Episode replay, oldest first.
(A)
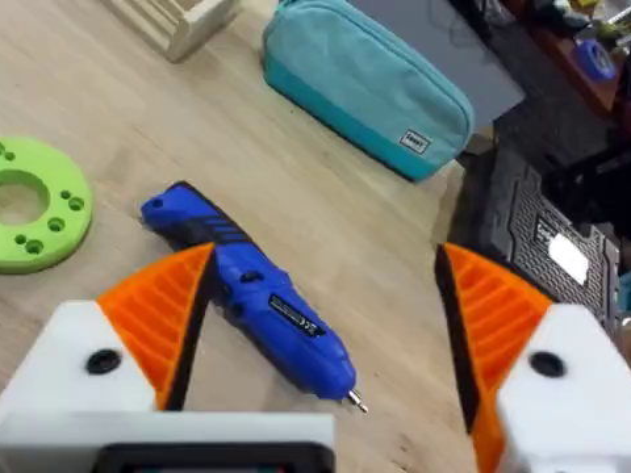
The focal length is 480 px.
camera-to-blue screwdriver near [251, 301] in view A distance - 34 cm
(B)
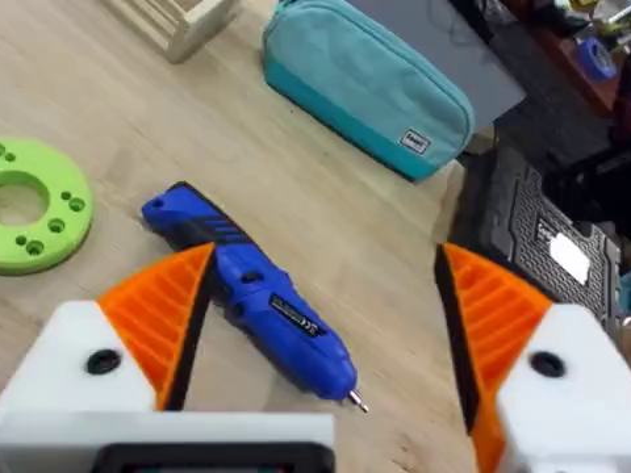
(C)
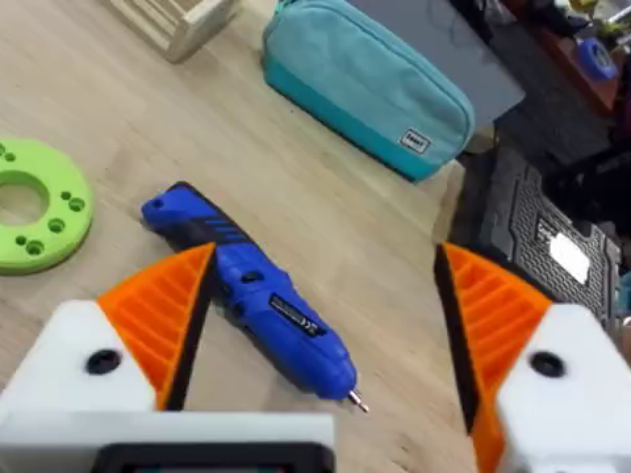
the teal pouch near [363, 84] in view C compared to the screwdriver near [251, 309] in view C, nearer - The screwdriver
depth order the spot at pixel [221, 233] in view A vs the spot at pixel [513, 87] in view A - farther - The spot at pixel [513, 87] in view A
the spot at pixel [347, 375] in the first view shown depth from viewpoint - 36 cm
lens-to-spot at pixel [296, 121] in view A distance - 48 cm
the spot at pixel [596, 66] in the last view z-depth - 121 cm
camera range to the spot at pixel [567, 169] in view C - 240 cm
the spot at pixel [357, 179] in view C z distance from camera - 49 cm
